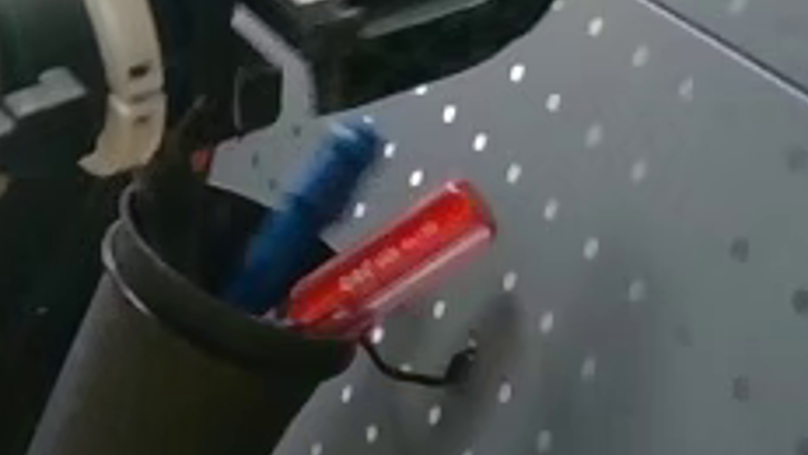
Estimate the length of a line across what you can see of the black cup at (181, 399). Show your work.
Physical size ≈ 6.6 cm
Opposite edges: (66, 358), (280, 434)
Apparent size = √((280 − 66)² + (434 − 358)²) = 227 px
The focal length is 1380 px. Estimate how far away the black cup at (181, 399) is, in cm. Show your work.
Distance from the camera = focal length × physical size / apparent size = 1380 × 6.6 / 227 = 40.1 cm
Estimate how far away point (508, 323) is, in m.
0.382
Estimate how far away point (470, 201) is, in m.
0.338
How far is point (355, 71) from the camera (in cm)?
30.0
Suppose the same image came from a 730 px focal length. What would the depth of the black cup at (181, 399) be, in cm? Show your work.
Distance from the camera = focal length × physical size / apparent size = 730 × 6.6 / 227 = 21.2 cm
